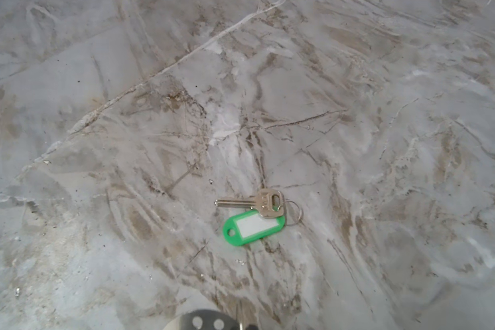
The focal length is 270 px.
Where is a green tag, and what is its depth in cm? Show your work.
Position in the image: (247, 226)
Endpoints: (223, 235), (273, 218)
Size in the image = √((273 − 223)² + (235 − 218)²) = 53 px
True size ≈ 4.0 cm
Distance from the camera = focal length × true size ÷ size in the image = 270 × 4.0 ÷ 53 = 20.4 cm
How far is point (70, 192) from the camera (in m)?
0.198
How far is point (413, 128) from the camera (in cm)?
27.1
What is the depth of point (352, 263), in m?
0.200
